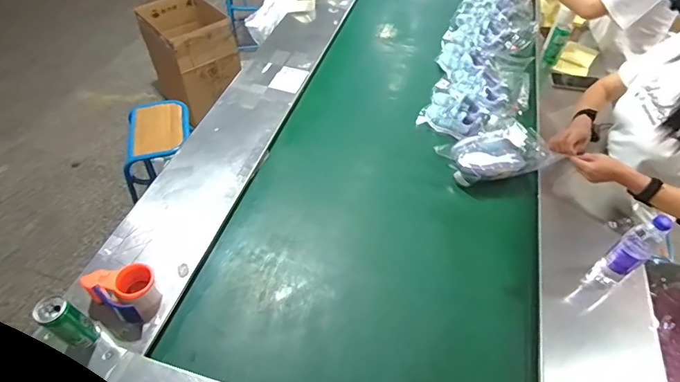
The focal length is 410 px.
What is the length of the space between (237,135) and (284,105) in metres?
0.214

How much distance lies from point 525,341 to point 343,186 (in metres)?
0.606

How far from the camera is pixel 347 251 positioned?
3.471 ft

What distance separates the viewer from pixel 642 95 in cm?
112.3

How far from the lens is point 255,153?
1.232 metres

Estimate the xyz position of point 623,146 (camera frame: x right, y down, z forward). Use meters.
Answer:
(0.787, -0.124, 1.150)

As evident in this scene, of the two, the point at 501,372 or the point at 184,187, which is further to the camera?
the point at 184,187

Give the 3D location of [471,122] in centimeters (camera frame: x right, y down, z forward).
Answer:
(41.4, -21.6, 130.1)

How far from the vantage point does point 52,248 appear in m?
1.781

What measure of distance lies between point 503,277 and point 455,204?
240 millimetres

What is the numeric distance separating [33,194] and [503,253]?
2.049m

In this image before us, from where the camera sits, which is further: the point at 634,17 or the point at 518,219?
the point at 634,17

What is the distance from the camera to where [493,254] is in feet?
3.509

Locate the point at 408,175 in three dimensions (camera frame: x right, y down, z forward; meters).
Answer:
(0.206, -0.047, 1.237)

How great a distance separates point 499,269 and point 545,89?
830mm

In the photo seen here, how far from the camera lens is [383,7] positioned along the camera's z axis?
189.3cm

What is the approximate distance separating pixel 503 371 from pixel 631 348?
11.93 inches

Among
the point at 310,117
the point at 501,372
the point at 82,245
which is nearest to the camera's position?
the point at 501,372

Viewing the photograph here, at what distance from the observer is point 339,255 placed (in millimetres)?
1051

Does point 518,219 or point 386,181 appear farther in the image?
point 386,181

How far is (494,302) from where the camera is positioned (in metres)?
0.990

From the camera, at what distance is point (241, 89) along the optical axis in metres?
1.437

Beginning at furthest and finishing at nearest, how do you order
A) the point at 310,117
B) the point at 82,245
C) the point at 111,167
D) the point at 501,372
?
the point at 111,167, the point at 82,245, the point at 310,117, the point at 501,372
